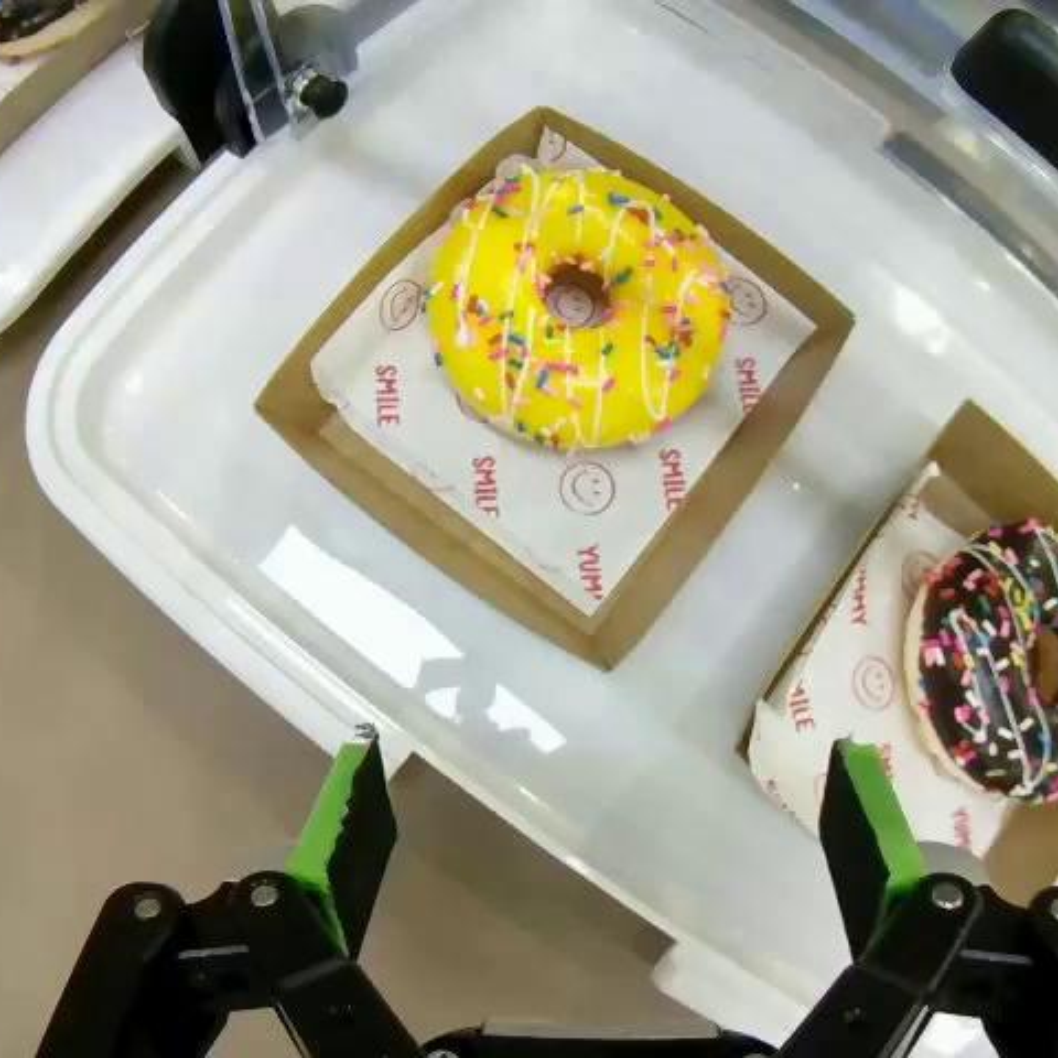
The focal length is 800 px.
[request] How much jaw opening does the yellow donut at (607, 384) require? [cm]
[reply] Just about 9.1 cm.
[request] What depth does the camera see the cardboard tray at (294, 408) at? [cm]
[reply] Somewhere near 22.8 cm.
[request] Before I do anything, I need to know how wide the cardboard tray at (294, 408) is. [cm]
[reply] 13.5 cm
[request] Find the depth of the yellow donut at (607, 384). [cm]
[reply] I'd estimate 22.8 cm.
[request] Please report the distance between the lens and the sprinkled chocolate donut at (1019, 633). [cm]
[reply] Around 22.3 cm.
